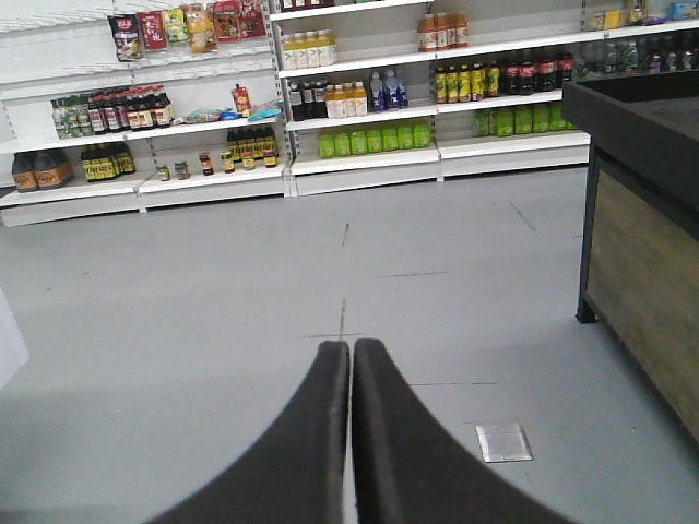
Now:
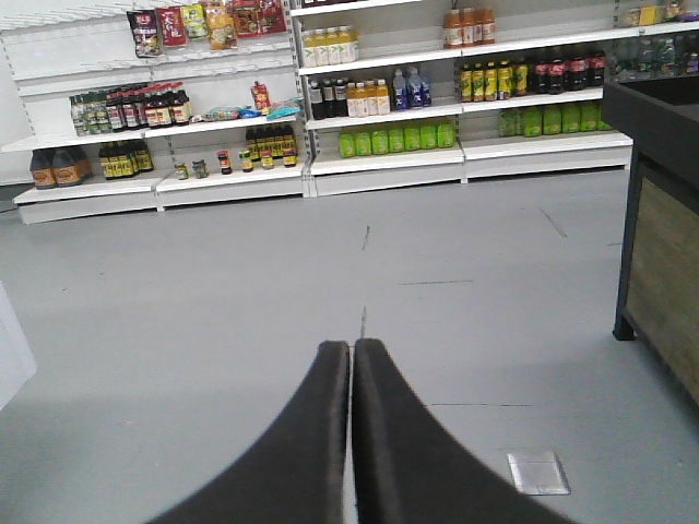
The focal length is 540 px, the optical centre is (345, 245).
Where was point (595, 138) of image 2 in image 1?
[564, 137]
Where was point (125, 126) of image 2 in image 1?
[106, 128]
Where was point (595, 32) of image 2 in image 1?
[563, 35]
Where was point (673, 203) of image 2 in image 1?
[624, 191]
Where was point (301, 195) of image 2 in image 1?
[283, 195]
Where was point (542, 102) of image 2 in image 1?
[513, 102]
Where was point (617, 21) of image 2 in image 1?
[584, 25]
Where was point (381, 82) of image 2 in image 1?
[359, 84]
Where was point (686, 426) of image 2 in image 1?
[641, 398]
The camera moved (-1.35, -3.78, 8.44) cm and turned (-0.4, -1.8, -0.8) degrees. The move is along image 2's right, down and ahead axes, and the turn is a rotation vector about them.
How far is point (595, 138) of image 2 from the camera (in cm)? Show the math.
Match in image 1: (564, 137)
Lens distortion: small
With the camera's turn undone = (564, 137) rotated by (0.4, 1.8, 0.8) degrees = (586, 135)
Parallax in x = 586 - 595 = -9 px, too small to triangulate
Depth by eye ~ 305.4 cm
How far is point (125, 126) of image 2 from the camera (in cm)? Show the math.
Match in image 1: (106, 128)
Lens distortion: small
With the camera's turn undone = (106, 128) rotated by (0.4, 1.8, 0.8) degrees = (127, 122)
Parallax in y = 122 - 126 = -4 px, too small to triangulate
Depth by eye ~ 325.1 cm
